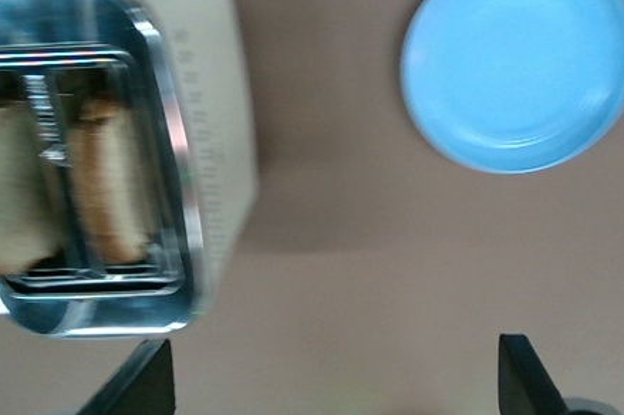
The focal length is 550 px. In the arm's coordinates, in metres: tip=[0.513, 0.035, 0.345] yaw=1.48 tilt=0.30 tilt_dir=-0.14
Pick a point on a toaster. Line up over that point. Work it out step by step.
Toaster: at (43, 33)
Going straight down, the gripper lands at: (366, 59)
Gap right in the picture ≈ -0.172 m
Gap up in the picture ≈ 0.064 m
Picture right, in the arm's axes = (cos(yaw), sin(yaw)) = (cos(1.48), sin(1.48)) = (0.091, 0.996)
Picture up, in the arm's axes = (-sin(yaw), cos(yaw)) = (-0.996, 0.091)
Move = gap right * picture right + gap up * picture up = -0.172 * (0.091, 0.996) + 0.064 * (-0.996, 0.091) = (-0.079, -0.165) m
Goal = tip + move = (0.513, 0.035) + (-0.079, -0.165) = (0.434, -0.130) m
Length of the move = sqrt((-0.079)^2 + (-0.165)^2) = 0.183 m
Lined up before moving (within 0.02 m)? 0.183 >= 0.02, so no
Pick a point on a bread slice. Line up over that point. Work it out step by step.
Bread slice: at (108, 189)
Going straight down, the gripper lands at: (366, 59)
Gap right in the picture ≈ -0.145 m
Gap up in the picture ≈ -0.024 m
Picture right, in the arm's axes = (cos(yaw), sin(yaw)) = (cos(1.48), sin(1.48)) = (0.091, 0.996)
Picture up, in the arm's axes = (-sin(yaw), cos(yaw)) = (-0.996, 0.091)
Move = gap right * picture right + gap up * picture up = -0.145 * (0.091, 0.996) + (-0.024) * (-0.996, 0.091) = (0.011, -0.147) m
Goal = tip + move = (0.513, 0.035) + (0.011, -0.147) = (0.524, -0.112) m
Length of the move = sqrt(0.011^2 + (-0.147)^2) = 0.147 m
Lined up before moving (within 0.02 m)? 0.147 >= 0.02, so no
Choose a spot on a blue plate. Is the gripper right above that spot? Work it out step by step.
Blue plate: at (522, 54)
Going straight down, the gripper lands at: (366, 59)
Gap right in the picture ≈ 0.137 m
Gap up in the picture ≈ 0.003 m
Picture right, in the arm's axes = (cos(yaw), sin(yaw)) = (cos(1.48), sin(1.48)) = (0.091, 0.996)
Picture up, in the arm's axes = (-sin(yaw), cos(yaw)) = (-0.996, 0.091)
Move = gap right * picture right + gap up * picture up = 0.137 * (0.091, 0.996) + 0.003 * (-0.996, 0.091) = (0.009, 0.137) m
Goal = tip + move = (0.513, 0.035) + (0.009, 0.137) = (0.522, 0.172) m
Length of the move = sqrt(0.009^2 + 0.137^2) = 0.137 m
Lined up (within 0.02 m)? 0.137 >= 0.02, so no
